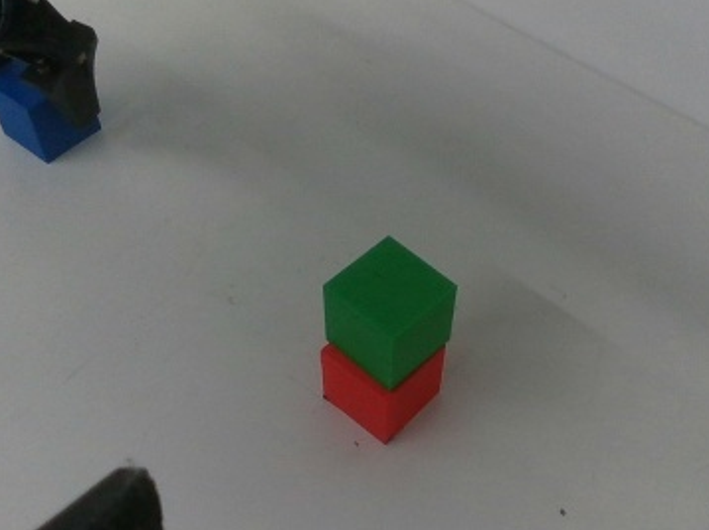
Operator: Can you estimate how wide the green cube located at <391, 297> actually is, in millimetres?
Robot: 67 mm
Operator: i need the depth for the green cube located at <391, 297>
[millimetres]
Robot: 452 mm
